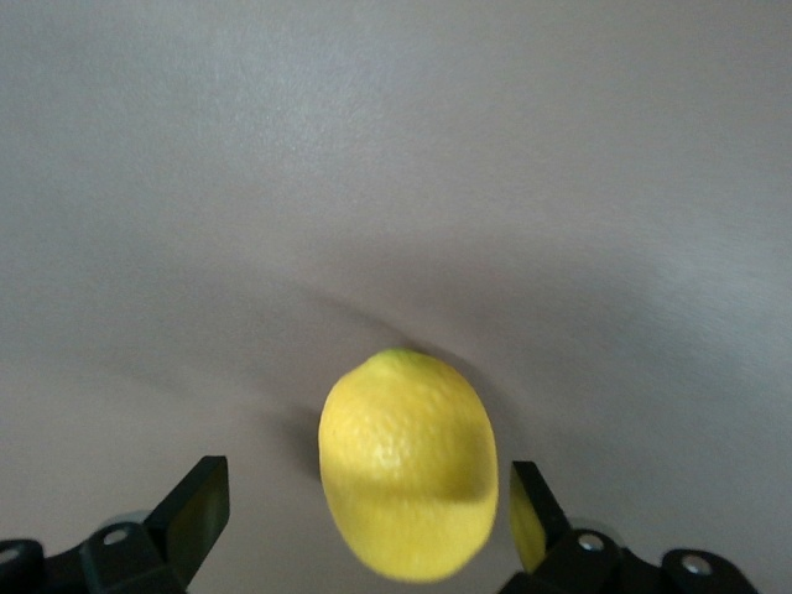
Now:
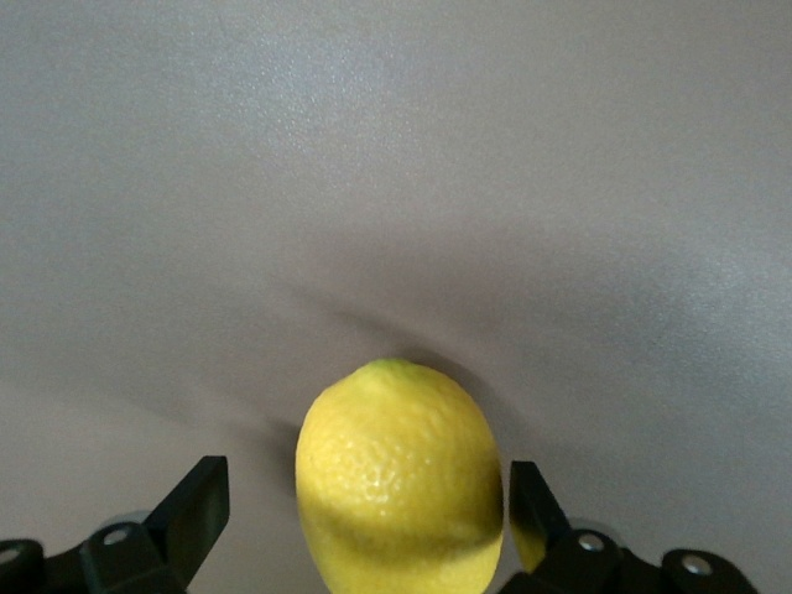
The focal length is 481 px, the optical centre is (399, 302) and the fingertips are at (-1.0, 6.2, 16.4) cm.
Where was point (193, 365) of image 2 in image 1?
[205, 358]
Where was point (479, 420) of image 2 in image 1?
[474, 398]
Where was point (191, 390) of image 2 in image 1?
[209, 381]
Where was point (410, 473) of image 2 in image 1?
[418, 440]
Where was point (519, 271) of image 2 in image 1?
[504, 272]
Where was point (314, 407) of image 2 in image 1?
[334, 391]
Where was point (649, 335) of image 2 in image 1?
[618, 324]
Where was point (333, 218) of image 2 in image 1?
[341, 230]
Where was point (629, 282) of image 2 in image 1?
[599, 279]
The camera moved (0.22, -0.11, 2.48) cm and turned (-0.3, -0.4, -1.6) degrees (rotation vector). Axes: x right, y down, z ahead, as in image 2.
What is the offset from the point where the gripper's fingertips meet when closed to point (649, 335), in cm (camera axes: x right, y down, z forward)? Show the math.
Same point in image 1: (618, 324)
Lens distortion: small
Corrected for the turn = (618, 324) rotated by (0.3, 0.4, 1.6) degrees = (621, 328)
Parallax in x = 621 − 649 = -28 px
Pixels from centre = 621 − 399 = 222 px
Depth = (focal length × move right − pixels from centre × move ahead) ÷ parallax = (481 × 0.22 − 222 × 2.48) ÷ (-28) = (105.82 − 550.56) ÷ (-28) = -444.74 ÷ (-28) = 15.9 cm
Right of the camera = (x − centre x) × depth ÷ focal length = (649 − 399) × 15.9 ÷ 481 = 8.3 cm
Down from the camera = (y − centre y) × depth ÷ focal length = (335 − 302) × 15.9 ÷ 481 = 1.1 cm
From the fingertips = (right, down, depth) − fingertips = (8.3, 1.1, 15.9) − (-1.0, 6.2, 16.4) = (9.3, -5.1, -0.5) cm
Between the fingers? no
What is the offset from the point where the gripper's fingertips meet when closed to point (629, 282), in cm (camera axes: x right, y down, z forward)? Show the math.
Same point in image 1: (599, 279)
Lens distortion: small
Corrected for the turn = (599, 279) rotated by (0.3, 0.4, 1.6) degrees = (604, 282)
Parallax in x = 604 − 629 = -25 px
Pixels from centre = 604 − 399 = 205 px
Depth = (focal length × move right − pixels from centre × move ahead) ÷ parallax = (481 × 0.22 − 205 × 2.48) ÷ (-25) = (105.82 − 508.4) ÷ (-25) = -402.58 ÷ (-25) = 16.1 cm
Right of the camera = (x − centre x) × depth ÷ focal length = (629 − 399) × 16.1 ÷ 481 = 7.7 cm
Down from the camera = (y − centre y) × depth ÷ focal length = (282 − 302) × 16.1 ÷ 481 = -0.7 cm
From the fingertips = (right, down, depth) − fingertips = (7.7, -0.7, 16.1) − (-1.0, 6.2, 16.4) = (8.7, -6.9, -0.3) cm
Between the fingers? no
